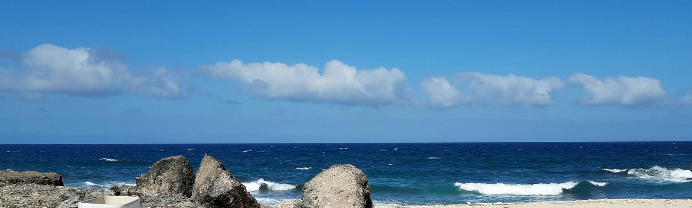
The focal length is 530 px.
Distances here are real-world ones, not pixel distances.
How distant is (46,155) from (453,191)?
65878 millimetres

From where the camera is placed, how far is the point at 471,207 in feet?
59.8

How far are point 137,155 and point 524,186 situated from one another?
59398mm

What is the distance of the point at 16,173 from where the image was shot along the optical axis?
14383mm

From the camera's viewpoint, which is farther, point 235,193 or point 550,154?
point 550,154

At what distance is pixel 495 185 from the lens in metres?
28.7

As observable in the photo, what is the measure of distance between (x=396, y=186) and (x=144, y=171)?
20.0m

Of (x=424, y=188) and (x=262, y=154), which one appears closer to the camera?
(x=424, y=188)

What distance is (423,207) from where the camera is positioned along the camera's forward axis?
63.8 ft

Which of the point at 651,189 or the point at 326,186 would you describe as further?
the point at 651,189

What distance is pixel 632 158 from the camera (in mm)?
59062

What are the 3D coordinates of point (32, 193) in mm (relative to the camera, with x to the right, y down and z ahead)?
(-6517, 1855, 11023)

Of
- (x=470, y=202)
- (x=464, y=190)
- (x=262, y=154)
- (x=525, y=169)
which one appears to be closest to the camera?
(x=470, y=202)

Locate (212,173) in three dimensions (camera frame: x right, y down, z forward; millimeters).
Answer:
(-2768, 1427, 10977)

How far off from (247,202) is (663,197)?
21007mm

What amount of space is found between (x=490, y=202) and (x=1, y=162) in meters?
54.5

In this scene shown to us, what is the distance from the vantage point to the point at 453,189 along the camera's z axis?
1103 inches

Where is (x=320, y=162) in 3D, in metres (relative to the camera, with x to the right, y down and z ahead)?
(-2.60, 6.02, 54.50)

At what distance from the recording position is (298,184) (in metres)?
29.3

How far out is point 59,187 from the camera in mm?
11984

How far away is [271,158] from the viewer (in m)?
60.2

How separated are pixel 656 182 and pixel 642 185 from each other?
2728mm

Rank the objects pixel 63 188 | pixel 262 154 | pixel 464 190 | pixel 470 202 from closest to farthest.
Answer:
pixel 63 188
pixel 470 202
pixel 464 190
pixel 262 154
